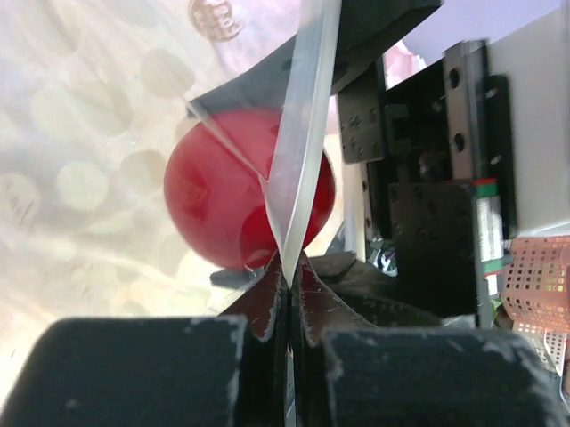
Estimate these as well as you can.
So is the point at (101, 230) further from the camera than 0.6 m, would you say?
no
